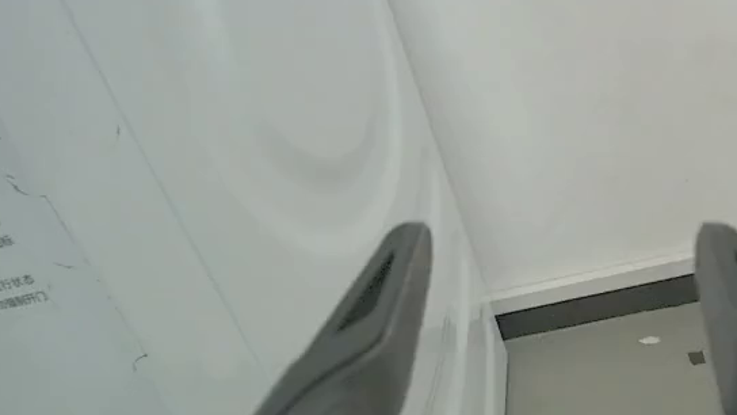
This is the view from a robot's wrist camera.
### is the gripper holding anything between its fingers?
No, there's nothing between the fingers.

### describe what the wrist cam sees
Two grey gripper fingers in front of a glossy white panel with curved reflections or contours and some printed text on the left, a plain white surface on the right, and a dark strip above a grey area at the lower right.

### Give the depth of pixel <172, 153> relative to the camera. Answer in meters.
0.288 meters

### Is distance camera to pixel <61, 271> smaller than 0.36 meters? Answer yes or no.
yes

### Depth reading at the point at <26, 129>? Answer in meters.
0.226 meters

